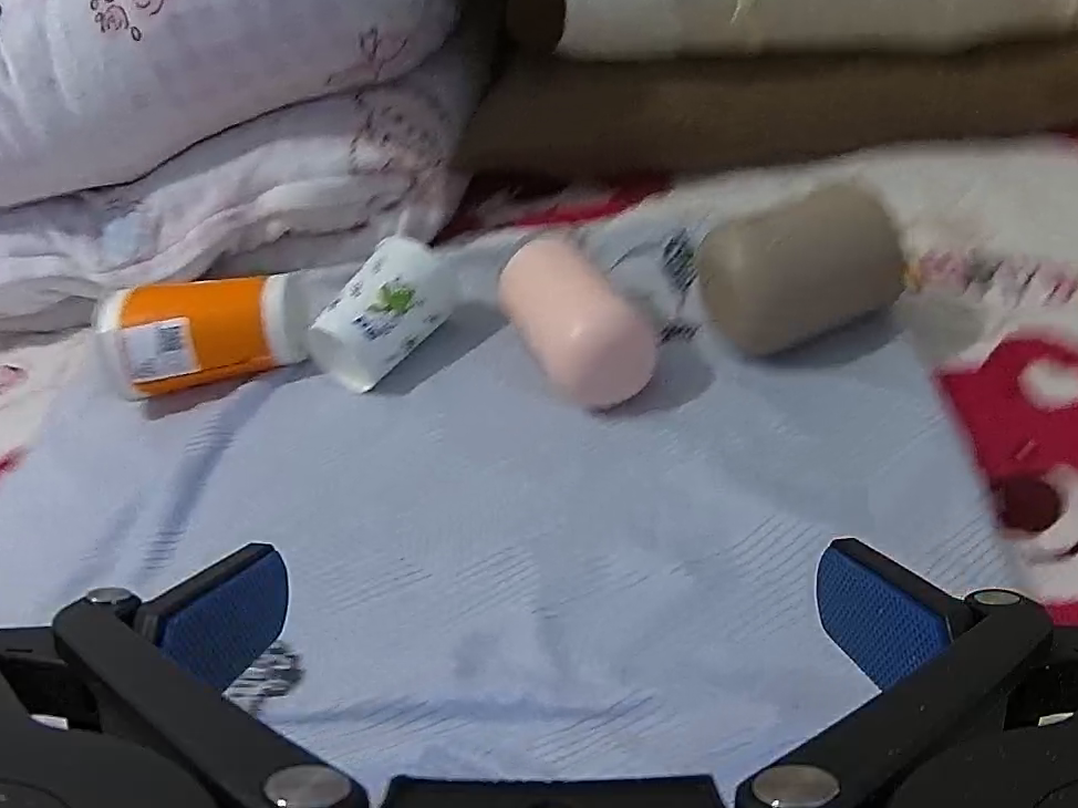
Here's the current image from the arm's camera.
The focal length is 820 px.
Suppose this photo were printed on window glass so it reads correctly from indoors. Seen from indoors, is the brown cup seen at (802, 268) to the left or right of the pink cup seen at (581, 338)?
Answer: right
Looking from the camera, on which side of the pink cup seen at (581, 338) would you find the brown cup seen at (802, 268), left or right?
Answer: right
